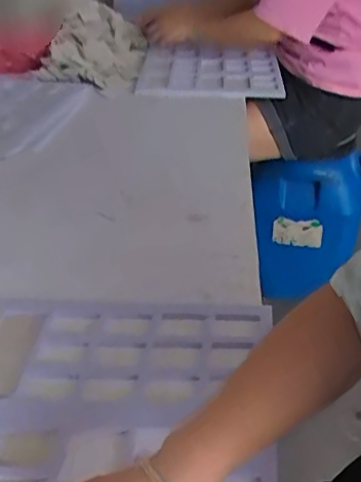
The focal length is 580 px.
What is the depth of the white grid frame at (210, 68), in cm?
144.5
